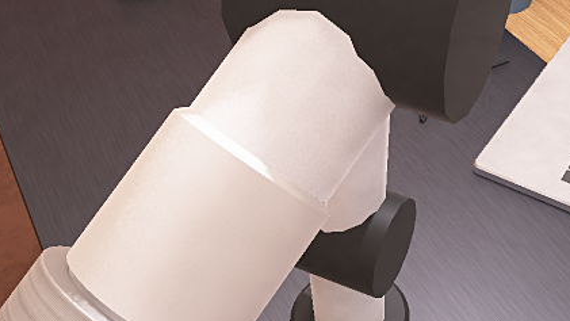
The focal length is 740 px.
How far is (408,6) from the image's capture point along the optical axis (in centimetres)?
21.5

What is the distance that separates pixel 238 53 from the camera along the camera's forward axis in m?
0.244

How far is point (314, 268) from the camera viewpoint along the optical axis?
1.667 ft

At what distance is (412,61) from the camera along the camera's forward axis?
0.221 metres

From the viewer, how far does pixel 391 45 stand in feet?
0.730

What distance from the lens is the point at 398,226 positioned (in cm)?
49.8

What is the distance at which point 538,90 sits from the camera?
80.2 cm

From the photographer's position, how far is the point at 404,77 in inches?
8.96
